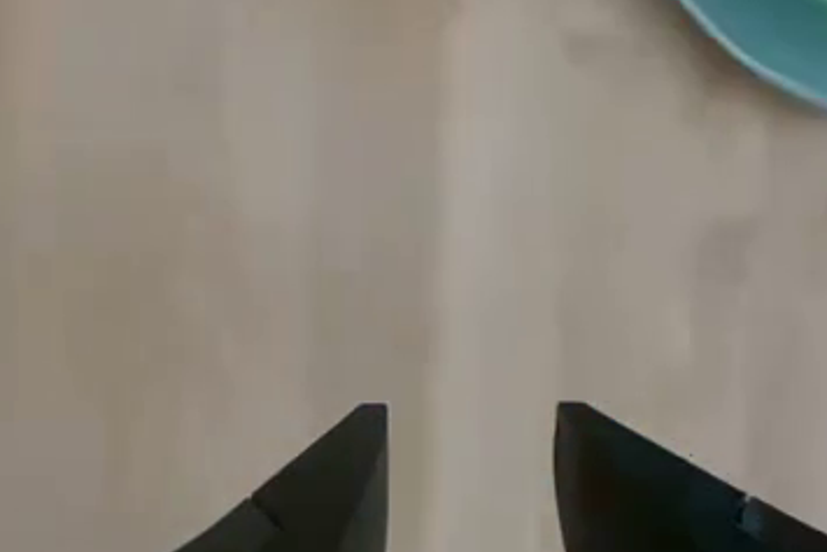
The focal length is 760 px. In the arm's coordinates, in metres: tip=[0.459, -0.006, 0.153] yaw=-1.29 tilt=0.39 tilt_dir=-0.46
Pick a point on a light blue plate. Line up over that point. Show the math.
Light blue plate: pixel (823, 57)
Going straight down, the gripper lands at: (303, 327)
Gap right in the image ≈ 0.194 m
Gap up in the image ≈ 0.099 m
Image right, in the arm's axes = (cos(yaw), sin(yaw)) = (cos(-1.29), sin(-1.29)) = (0.277, -0.961)
Image up, in the arm's axes = (-sin(yaw), cos(yaw)) = (0.961, 0.277)
Move = gap right × image right + gap up × image up = 0.194 × (0.277, -0.961) + 0.099 × (0.961, 0.277) = (0.149, -0.159) m
Target = tip + move = (0.459, -0.006) + (0.149, -0.159) = (0.608, -0.165) m
Length of the move = √(0.149² + (-0.159)²) = 0.218 m
Lined up before the move (within 0.02 m)? 0.218 ≥ 0.02, so no
